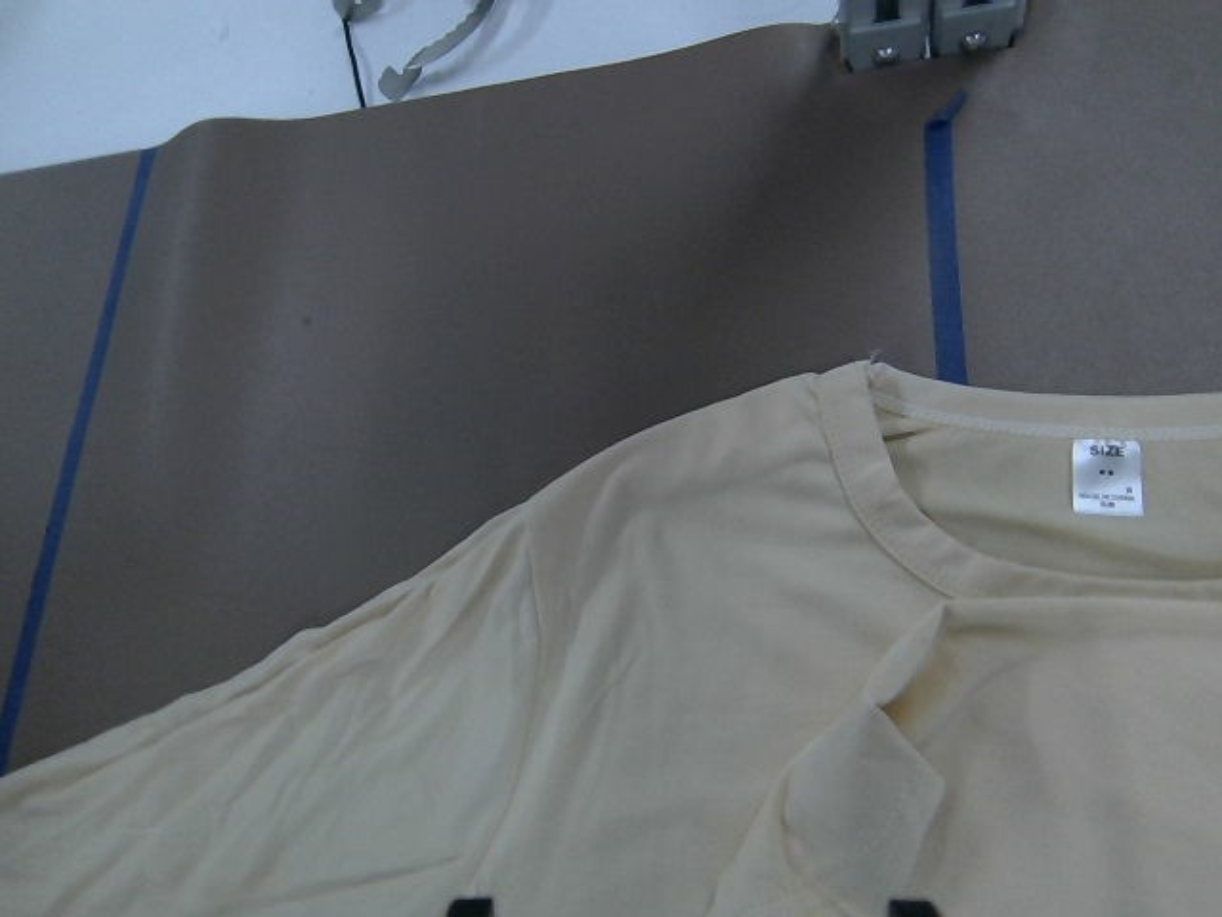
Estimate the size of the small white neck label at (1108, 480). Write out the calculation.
Physical span ≈ 2.5 cm
Endpoints: (1108, 440), (1108, 514)
Apparent span = 514 − 440 = 74 px
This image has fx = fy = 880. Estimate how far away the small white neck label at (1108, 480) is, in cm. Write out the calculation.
Distance = focal length × physical span ÷ apparent span = 880 × 2.5 ÷ 74 = 29.7 cm
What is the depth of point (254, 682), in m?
0.354
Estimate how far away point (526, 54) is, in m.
0.560
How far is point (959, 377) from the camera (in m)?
0.315
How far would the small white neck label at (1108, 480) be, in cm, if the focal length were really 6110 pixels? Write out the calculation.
Distance = focal length × physical span ÷ apparent span = 6110 × 2.5 ÷ 74 = 206.4 cm
